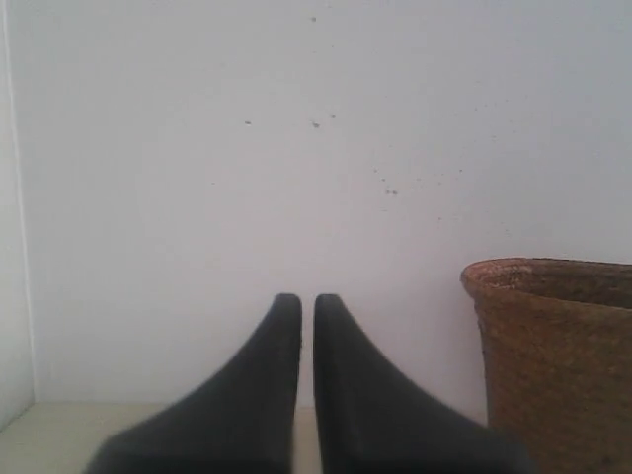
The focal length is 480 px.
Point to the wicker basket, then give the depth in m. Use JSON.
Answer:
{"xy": [553, 347], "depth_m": 0.427}

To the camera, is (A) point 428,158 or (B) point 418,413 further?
(A) point 428,158

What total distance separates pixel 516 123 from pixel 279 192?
0.32 meters

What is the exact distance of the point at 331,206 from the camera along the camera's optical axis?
65.2 centimetres

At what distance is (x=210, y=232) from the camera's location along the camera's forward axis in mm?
671

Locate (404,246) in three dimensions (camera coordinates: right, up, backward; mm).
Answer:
(121, -42, -654)

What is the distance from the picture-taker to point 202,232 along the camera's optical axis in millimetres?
671

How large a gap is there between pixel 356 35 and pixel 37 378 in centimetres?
67.0

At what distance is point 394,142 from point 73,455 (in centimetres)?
56.0

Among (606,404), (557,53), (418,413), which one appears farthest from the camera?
(557,53)

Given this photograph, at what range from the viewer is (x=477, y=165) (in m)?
0.63

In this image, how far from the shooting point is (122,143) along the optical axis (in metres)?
0.66

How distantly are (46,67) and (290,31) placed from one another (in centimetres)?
32.8

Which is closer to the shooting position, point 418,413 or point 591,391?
point 418,413

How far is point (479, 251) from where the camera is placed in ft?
2.12

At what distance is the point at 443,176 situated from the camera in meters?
0.63

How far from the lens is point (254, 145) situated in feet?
2.12

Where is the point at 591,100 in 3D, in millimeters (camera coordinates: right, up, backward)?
(341, 142, -605)
